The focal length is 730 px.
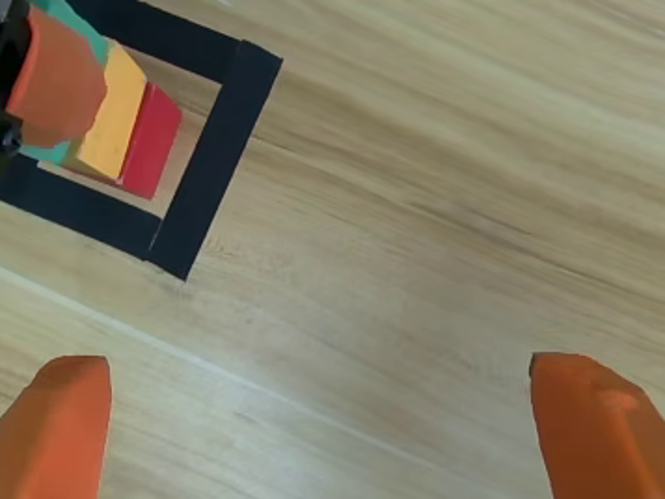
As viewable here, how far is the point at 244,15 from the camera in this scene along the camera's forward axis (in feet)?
1.05

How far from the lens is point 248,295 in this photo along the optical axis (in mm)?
310

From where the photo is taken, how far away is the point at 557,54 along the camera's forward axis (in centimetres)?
31.4

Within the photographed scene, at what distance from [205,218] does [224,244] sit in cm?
1.4

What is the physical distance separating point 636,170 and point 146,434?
232 millimetres

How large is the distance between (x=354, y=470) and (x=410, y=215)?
0.359ft

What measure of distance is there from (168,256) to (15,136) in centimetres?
17.2

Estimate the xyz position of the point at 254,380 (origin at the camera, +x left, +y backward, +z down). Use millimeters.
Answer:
(33, -306, 56)

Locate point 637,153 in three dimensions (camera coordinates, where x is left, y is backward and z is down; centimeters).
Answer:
(-12.4, -30.9, -3.8)

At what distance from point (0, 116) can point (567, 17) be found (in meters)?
0.25

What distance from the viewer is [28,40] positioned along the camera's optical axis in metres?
0.16

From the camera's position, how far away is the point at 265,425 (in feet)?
1.00

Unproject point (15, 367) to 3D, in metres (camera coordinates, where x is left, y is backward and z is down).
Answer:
(0.140, -0.311, 0.052)

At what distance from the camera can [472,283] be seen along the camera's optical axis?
30.7 cm

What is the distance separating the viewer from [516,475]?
299 millimetres

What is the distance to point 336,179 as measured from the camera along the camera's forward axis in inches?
12.33

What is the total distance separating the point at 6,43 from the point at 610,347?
25.0 cm

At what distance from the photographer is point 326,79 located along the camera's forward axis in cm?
31.7
